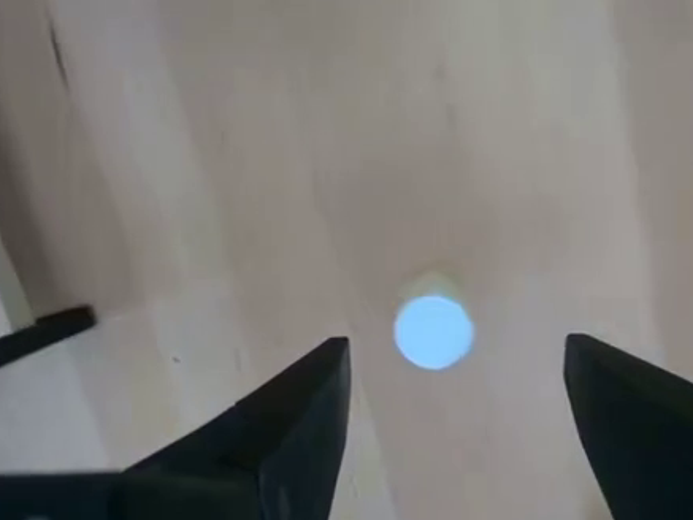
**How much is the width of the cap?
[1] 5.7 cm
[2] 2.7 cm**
[2] 2.7 cm

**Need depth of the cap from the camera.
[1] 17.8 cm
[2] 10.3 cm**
[1] 17.8 cm

